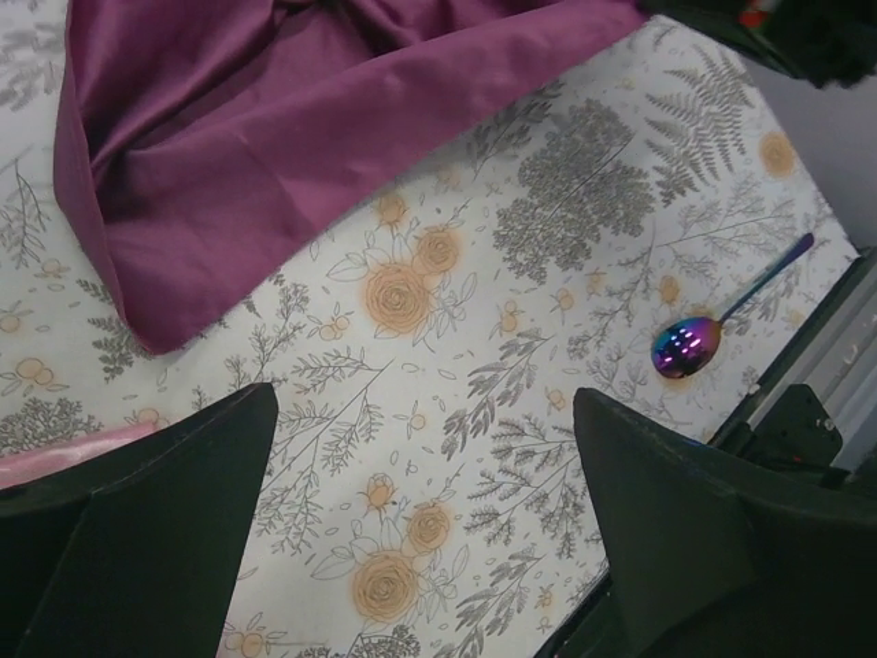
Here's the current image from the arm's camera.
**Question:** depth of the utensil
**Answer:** 388 millimetres

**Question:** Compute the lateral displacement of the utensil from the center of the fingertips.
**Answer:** right: 188 millimetres

